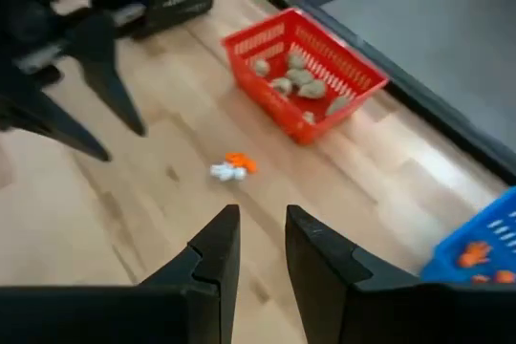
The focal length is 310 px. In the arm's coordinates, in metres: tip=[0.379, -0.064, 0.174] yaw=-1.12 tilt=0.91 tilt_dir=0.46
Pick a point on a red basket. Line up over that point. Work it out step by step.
Red basket: at (303, 67)
Spot straight below the gripper: (255, 303)
Gap right in the image ~ 0.066 m
Gap up in the image ~ 0.269 m
Image right, in the arm's axes = (cos(yaw), sin(yaw)) = (cos(-1.12), sin(-1.12)) = (0.436, -0.900)
Image up, in the arm's axes = (-sin(yaw), cos(yaw)) = (0.900, 0.436)
Move = gap right * image right + gap up * image up = 0.066 * (0.436, -0.900) + 0.269 * (0.900, 0.436) = (0.271, 0.058) m
Target = tip + move = (0.379, -0.064) + (0.271, 0.058) = (0.650, -0.006) m
Length of the move = sqrt(0.271**2 + 0.058**2) = 0.277 m
Lined up before the move (within 0.02 m)? 0.277 >= 0.02, so no
